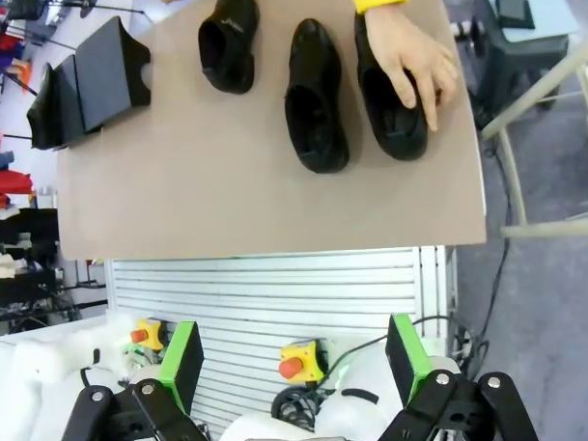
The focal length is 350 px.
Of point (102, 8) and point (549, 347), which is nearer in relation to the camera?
point (549, 347)

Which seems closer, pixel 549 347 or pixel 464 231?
pixel 464 231

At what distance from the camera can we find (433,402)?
0.090m

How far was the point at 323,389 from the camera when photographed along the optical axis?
710 millimetres

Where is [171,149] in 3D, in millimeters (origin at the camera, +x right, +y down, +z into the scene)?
(-268, -157, 728)

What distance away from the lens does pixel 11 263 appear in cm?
155.8

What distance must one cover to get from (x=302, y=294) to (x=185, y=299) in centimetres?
36.2

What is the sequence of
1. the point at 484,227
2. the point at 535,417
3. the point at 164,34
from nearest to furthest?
1. the point at 484,227
2. the point at 164,34
3. the point at 535,417

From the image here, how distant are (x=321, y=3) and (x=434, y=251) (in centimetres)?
50.3

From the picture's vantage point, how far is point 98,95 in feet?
2.458

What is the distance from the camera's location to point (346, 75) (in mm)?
541

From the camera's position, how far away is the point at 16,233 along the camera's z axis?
62.65 inches

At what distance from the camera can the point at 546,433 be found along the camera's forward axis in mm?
1022

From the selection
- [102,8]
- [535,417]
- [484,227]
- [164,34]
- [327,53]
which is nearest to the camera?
[484,227]

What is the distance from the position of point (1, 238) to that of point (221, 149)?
1735 millimetres

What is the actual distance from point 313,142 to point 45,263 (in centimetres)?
344.6

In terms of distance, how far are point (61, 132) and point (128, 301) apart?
577 millimetres

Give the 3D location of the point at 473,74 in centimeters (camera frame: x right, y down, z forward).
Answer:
(68.4, -55.6, 113.6)

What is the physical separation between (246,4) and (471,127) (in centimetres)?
47.3

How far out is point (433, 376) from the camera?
0.100m

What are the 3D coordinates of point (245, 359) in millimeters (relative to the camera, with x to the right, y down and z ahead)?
(-120, 346, 822)

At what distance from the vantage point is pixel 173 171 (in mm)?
726
